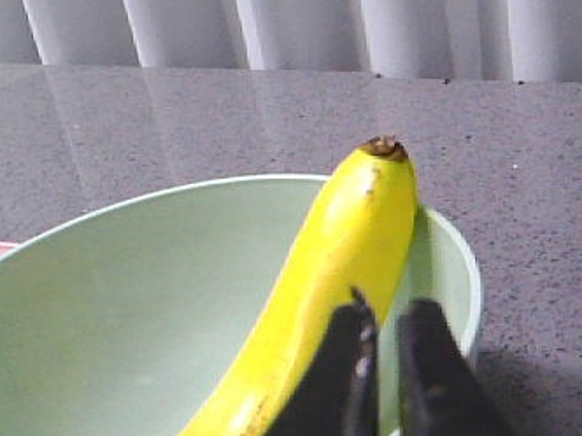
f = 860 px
**Question:** Give the range difference of pixel 100,205 relative to pixel 491,239. No need to be exact.
**Answer:** 14 cm

**Question:** From where this photo was taken, how far away is pixel 465,268? No need to be exact.
**Answer:** 28 cm

**Question:** Would pixel 507,39 be more than 100 cm from the camera in this shot? (yes/no)
**Answer:** No

**Question:** What's the z-distance of pixel 577,128 from the camera? No need to be exact.
**Answer:** 57 cm

**Question:** Check if pixel 269,431 is closer to camera than pixel 574,18. (yes/no)
**Answer:** Yes

**Question:** Let me check the distance from pixel 100,205 to pixel 577,128. No need to be exact.
**Answer:** 33 cm

**Question:** Estimate the real-world distance between pixel 269,431 and pixel 491,239. No need to be exact.
**Answer:** 40 cm

